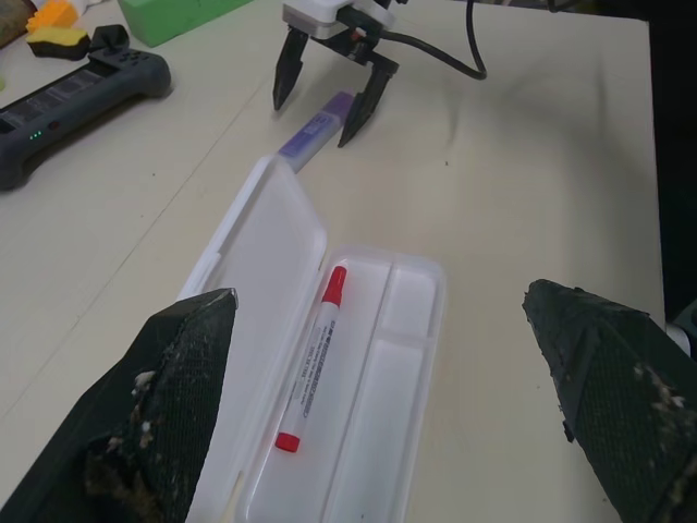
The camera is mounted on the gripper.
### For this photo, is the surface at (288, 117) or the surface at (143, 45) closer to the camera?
the surface at (288, 117)

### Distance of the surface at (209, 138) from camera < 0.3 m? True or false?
false

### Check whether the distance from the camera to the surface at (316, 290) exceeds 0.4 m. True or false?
false

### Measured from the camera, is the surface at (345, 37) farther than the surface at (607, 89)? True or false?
false

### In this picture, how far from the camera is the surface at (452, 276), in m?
about 0.305 m

